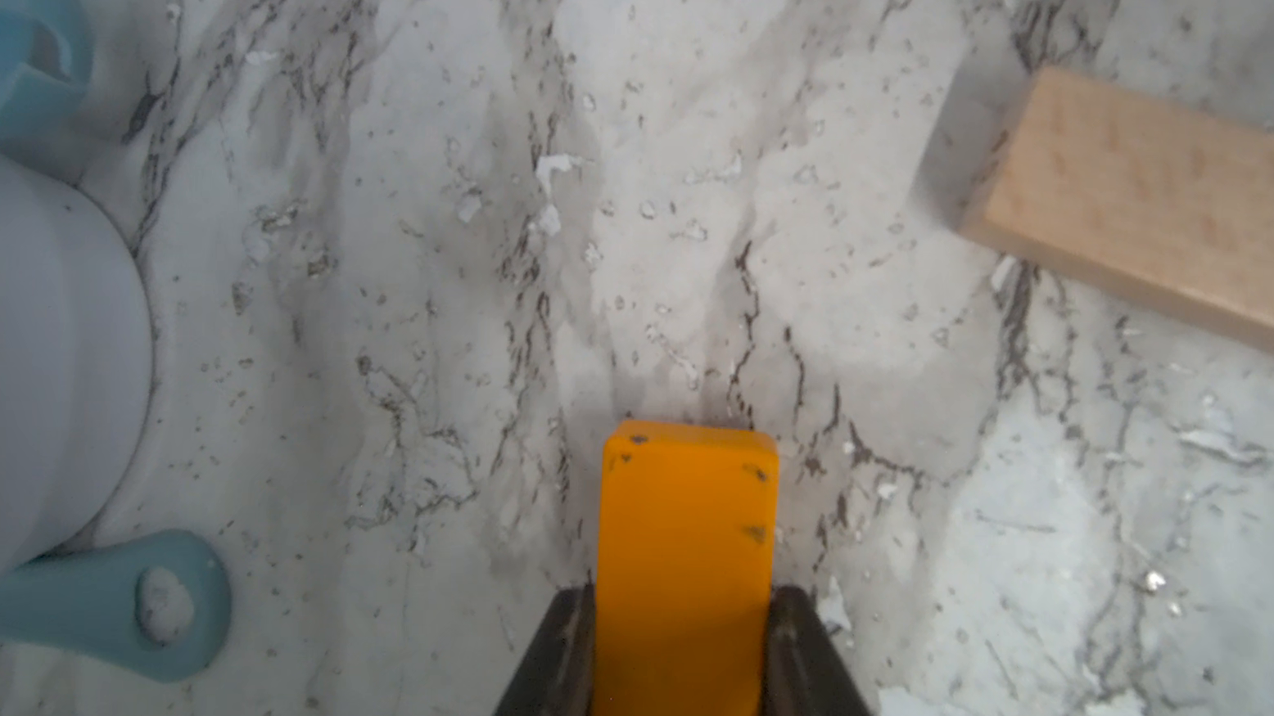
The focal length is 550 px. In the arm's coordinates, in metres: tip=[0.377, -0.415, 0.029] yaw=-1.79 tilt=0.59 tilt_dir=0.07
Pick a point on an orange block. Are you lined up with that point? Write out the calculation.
Orange block: at (690, 482)
Spot straight below the gripper: (669, 610)
Offset right in the picture ≈ 0.007 m
Offset up in the picture ≈ 0.024 m
Picture right, in the arm's axes = (cos(yaw), sin(yaw)) = (cos(-1.79), sin(-1.79)) = (-0.217, -0.976)
Picture up, in the arm's axes = (-sin(yaw), cos(yaw)) = (0.976, -0.217)
Move = offset right × picture right + offset up × picture up = 0.007 × (-0.217, -0.976) + 0.024 × (0.976, -0.217) = (0.022, -0.012) m
Target = tip + move = (0.377, -0.415) + (0.022, -0.012) = (0.399, -0.427) m
Length of the move = √(0.022² + (-0.012)²) = 0.025 m
Lined up (within 0.02 m)? 0.025 ≥ 0.02, so no
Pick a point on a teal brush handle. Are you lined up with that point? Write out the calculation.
Teal brush handle: at (63, 601)
Spot straight below the gripper: (669, 610)
Offset right in the picture ≈ -0.148 m
Offset up in the picture ≈ -0.012 m
Picture right, in the arm's axes = (cos(yaw), sin(yaw)) = (cos(-1.79), sin(-1.79)) = (-0.217, -0.976)
Picture up, in the arm's axes = (-sin(yaw), cos(yaw)) = (0.976, -0.217)
Move = offset right × picture right + offset up × picture up = -0.148 × (-0.217, -0.976) + (-0.012) × (0.976, -0.217) = (0.020, 0.147) m
Target = tip + move = (0.377, -0.415) + (0.020, 0.147) = (0.397, -0.268) m
Length of the move = √(0.020² + 0.147²) = 0.148 m
Lined up (within 0.02 m)? 0.148 ≥ 0.02, so no
